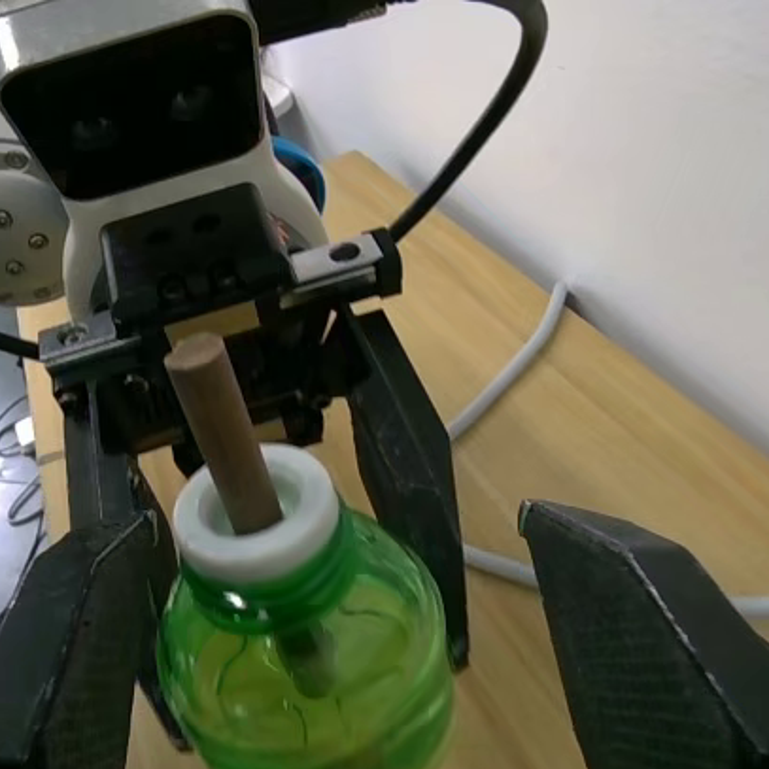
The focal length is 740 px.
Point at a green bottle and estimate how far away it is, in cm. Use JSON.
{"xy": [301, 652], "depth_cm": 10.2}
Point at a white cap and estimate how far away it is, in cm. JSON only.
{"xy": [267, 556], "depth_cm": 9.5}
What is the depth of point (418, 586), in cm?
10.9
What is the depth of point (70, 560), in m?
0.08
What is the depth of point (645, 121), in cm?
29.8
